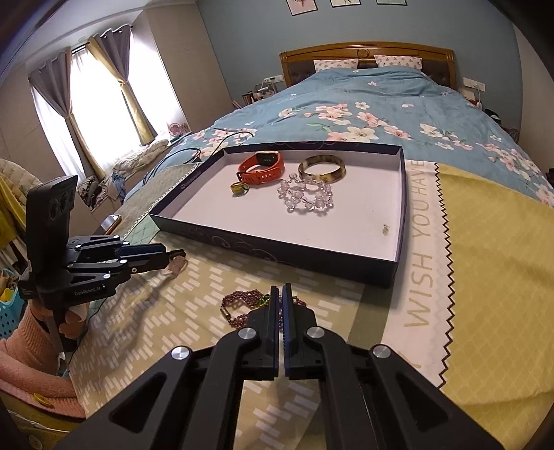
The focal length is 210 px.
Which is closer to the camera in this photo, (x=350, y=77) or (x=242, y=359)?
(x=242, y=359)

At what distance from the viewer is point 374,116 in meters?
0.62

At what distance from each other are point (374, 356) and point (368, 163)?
0.25m

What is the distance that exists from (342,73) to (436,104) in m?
0.98

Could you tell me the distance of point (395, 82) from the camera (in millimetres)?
1059

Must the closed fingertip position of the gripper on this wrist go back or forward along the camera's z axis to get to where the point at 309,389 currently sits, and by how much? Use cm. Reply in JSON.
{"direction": "back", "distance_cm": 2.3}

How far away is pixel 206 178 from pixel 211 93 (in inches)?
103.85

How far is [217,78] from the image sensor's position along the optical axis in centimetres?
213.5

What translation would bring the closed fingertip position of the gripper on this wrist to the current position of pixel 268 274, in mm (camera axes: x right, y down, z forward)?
(-9, -7, 49)

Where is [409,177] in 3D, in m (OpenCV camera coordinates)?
(0.163, -0.077, 0.220)

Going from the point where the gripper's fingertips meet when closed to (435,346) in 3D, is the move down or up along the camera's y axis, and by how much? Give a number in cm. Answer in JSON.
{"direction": "down", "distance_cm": 3.3}

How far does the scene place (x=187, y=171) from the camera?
0.41 meters

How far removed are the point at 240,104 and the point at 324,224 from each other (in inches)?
117.37

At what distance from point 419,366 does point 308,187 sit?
21.4 centimetres

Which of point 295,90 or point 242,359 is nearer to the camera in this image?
point 242,359

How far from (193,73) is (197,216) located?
267.4cm

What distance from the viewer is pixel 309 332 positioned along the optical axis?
7.7 cm

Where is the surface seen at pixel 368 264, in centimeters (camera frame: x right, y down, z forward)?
(5.9, 1.6, 12.9)

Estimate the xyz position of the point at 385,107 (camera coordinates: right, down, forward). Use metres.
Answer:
(0.456, -0.564, 0.690)

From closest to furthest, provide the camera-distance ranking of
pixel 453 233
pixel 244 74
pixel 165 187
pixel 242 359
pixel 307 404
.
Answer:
pixel 242 359 < pixel 307 404 < pixel 453 233 < pixel 165 187 < pixel 244 74

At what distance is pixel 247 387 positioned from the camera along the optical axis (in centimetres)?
11.5

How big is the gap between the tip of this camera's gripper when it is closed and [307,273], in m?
0.05

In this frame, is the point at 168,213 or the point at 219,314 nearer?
the point at 219,314

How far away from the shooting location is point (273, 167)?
27.1cm

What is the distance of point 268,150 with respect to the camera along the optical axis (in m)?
0.32

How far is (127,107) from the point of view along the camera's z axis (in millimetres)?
1630

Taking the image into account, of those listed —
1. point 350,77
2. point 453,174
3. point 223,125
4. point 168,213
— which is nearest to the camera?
point 453,174
